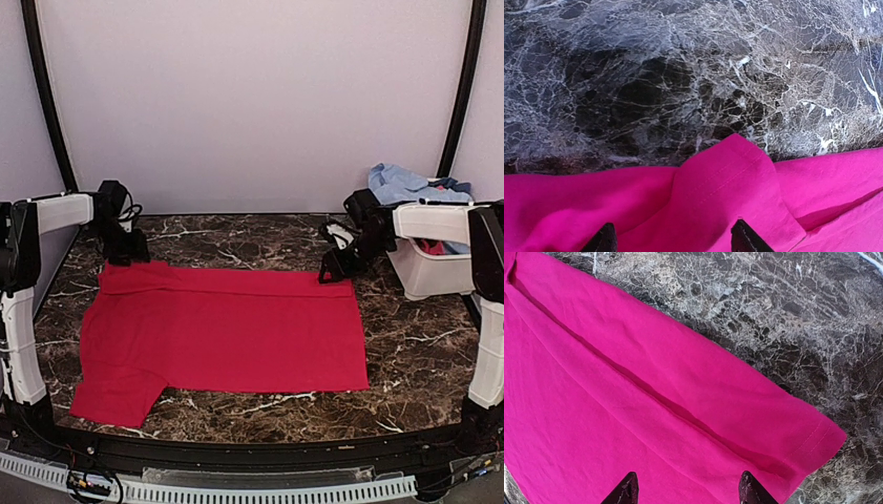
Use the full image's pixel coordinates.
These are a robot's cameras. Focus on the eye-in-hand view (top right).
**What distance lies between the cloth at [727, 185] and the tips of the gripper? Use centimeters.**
Around 3.7 cm.

